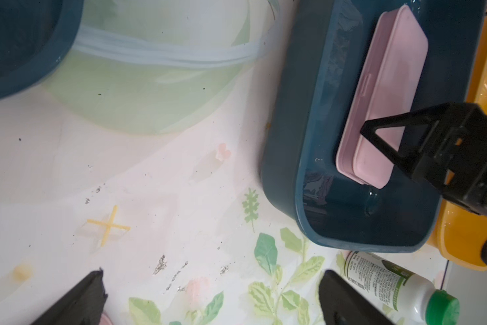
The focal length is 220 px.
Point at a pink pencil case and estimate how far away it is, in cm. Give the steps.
Location: (395, 59)
Edge pixels: (358, 182), (409, 9)
Size in the image = sqrt((409 - 358)^2 + (182 - 9)^2) = 180 px
True size ≈ 20.5 cm
Distance from the camera = focal length * true size / size in the image = 220 * 20.5 / 180 = 25.1 cm
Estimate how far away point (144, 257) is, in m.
0.195
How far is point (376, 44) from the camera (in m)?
0.273
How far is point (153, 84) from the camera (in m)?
0.184
